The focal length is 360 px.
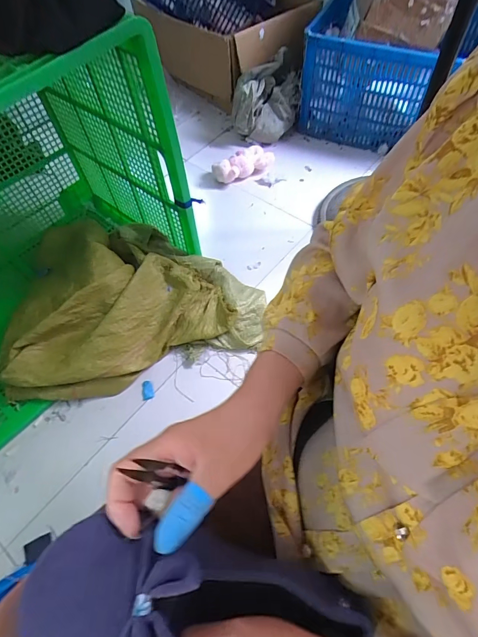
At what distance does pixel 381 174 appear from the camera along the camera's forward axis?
12.21 inches

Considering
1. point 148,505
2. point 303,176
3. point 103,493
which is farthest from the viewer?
point 303,176

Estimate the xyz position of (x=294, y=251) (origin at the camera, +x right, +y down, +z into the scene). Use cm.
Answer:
(18.8, -22.7, 122.8)

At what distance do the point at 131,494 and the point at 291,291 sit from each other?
8.90 inches

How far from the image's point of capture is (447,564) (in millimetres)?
198

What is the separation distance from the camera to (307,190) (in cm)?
139.1

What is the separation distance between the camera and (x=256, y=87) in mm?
1371

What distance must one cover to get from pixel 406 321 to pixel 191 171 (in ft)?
4.563

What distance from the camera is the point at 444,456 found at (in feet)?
0.670

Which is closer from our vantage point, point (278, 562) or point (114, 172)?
point (278, 562)

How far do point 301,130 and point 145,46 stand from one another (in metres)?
1.060

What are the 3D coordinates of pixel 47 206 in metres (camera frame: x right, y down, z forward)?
(-0.644, -0.378, 1.230)

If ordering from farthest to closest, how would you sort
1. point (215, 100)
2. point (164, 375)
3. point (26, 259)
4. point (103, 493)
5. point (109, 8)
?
point (215, 100) > point (26, 259) > point (164, 375) > point (103, 493) > point (109, 8)

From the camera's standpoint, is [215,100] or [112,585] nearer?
[112,585]

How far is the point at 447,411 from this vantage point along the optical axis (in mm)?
209

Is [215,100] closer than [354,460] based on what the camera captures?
No

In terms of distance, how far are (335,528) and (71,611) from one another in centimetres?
19.7

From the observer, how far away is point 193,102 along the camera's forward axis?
1.684 m

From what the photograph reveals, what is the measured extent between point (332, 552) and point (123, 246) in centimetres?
97.8

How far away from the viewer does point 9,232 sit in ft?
3.870

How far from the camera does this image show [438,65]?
0.841 metres

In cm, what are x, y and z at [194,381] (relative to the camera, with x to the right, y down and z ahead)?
(-12.0, 16.9, 98.6)

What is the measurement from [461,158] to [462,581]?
0.777 ft
